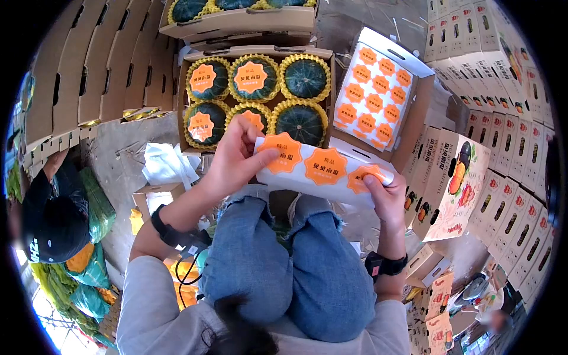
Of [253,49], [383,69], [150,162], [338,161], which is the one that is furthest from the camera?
[150,162]

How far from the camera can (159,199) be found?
59.3 centimetres

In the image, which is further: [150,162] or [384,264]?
[150,162]

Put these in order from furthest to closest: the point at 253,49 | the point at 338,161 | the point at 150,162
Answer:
the point at 150,162 → the point at 253,49 → the point at 338,161

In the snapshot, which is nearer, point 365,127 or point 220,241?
point 220,241

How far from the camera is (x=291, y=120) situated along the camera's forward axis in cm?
32.1

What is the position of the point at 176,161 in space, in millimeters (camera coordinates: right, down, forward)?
(-378, -78, 570)

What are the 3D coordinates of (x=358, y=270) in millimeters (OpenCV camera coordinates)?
(101, 116, 206)

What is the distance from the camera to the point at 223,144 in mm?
223

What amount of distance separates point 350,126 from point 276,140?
336mm

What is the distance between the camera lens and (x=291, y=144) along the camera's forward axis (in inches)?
9.35

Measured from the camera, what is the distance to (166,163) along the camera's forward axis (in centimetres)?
58.1

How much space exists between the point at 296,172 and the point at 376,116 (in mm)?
374

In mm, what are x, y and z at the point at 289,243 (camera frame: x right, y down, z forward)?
(16, 135, 386)

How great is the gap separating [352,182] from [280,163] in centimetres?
11.2

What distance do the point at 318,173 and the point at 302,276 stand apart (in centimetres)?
14.7

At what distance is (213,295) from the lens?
171mm

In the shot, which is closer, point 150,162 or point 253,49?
point 253,49

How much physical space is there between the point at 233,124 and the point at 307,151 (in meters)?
0.104

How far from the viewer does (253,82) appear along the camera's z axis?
0.960 ft

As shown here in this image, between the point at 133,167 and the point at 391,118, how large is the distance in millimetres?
1019

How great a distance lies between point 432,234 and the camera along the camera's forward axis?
357 mm

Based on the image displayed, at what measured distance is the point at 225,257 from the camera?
0.198 m
